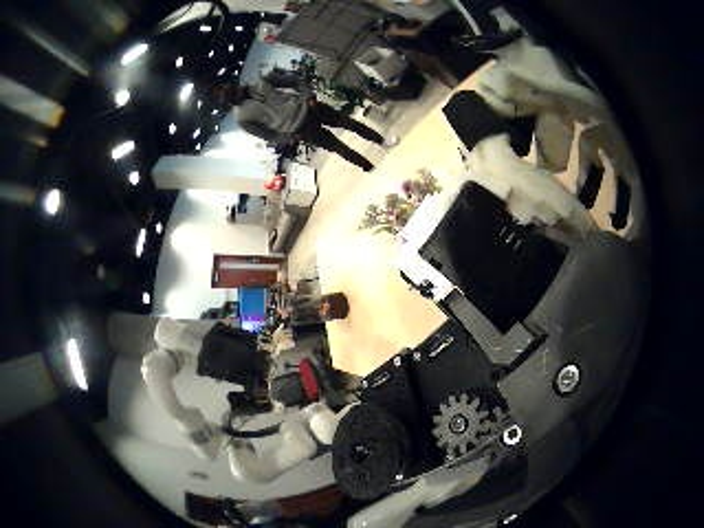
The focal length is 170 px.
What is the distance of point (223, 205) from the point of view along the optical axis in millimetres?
3960

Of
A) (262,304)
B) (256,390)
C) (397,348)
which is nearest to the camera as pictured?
(256,390)

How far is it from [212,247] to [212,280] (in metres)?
0.862

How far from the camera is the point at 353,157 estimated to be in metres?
1.400

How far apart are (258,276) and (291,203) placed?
228.1cm

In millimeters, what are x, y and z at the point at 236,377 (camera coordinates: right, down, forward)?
(-217, 231, 243)

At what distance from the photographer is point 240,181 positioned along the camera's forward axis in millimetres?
2903

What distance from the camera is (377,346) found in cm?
54.9

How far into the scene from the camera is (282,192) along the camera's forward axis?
123.05 inches

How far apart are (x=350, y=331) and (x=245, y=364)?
48.9 centimetres

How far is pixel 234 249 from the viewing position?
3812 millimetres

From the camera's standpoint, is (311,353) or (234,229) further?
(234,229)

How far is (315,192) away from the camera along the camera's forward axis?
114.37 inches

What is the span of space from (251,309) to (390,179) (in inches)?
83.72

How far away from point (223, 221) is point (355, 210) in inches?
189.23

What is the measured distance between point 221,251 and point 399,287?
15.142ft

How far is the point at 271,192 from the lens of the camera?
10.746 feet

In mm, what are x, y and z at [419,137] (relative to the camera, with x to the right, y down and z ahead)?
(224, -379, 411)

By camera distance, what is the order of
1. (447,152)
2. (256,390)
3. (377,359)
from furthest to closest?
(377,359) → (447,152) → (256,390)

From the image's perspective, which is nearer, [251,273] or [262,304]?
[262,304]

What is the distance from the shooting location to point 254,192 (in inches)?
128.30

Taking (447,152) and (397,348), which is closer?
(447,152)

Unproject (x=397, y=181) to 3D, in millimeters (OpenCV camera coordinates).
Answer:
(165, -257, 498)
